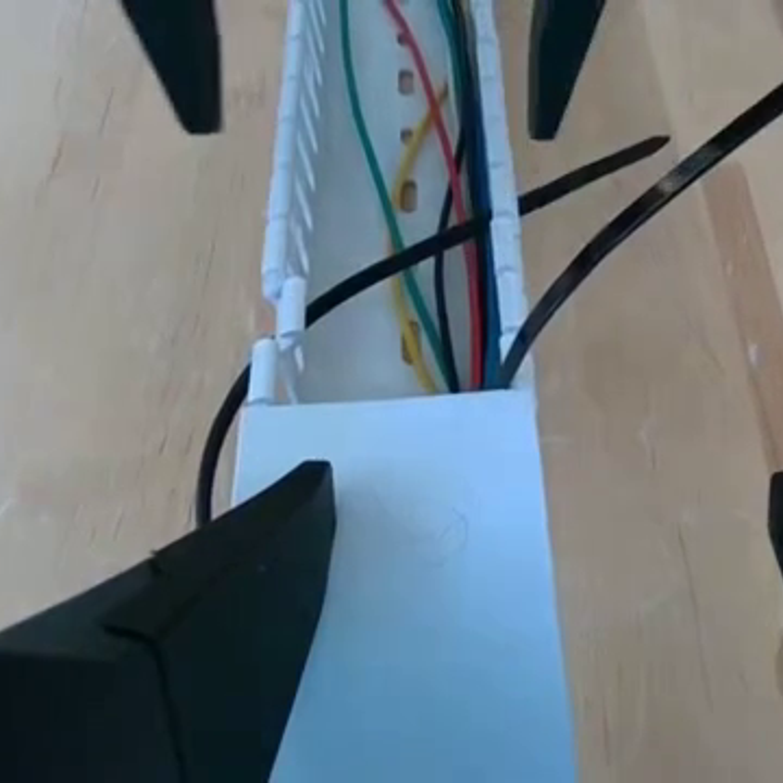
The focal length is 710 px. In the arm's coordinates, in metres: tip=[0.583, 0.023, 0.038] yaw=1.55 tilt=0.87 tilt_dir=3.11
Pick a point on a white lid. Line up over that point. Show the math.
White lid: at (396, 568)
Going straight down, the gripper lands at: (545, 588)
Gap right in the image ≈ -0.024 m
Gap up in the image ≈ -0.012 m (measured parallel to the ground, though from here the point appears above the landing spot)
Image right, in the arm's axes = (cos(yaw), sin(yaw)) = (cos(1.55), sin(1.55)) = (0.021, 1.000)
Image up, in the arm's axes = (-sin(yaw), cos(yaw)) = (-1.000, 0.021)
Move = gap right × image right + gap up × image up = -0.024 × (0.021, 1.000) + (-0.012) × (-1.000, 0.021) = (0.011, -0.024) m
New position = tip + move = (0.583, 0.023) + (0.011, -0.024) = (0.594, -0.001) m
Distance to move = √(0.011² + (-0.024)²) = 0.026 m
Lined up already (within 0.02 m)? 0.026 ≥ 0.02, so no
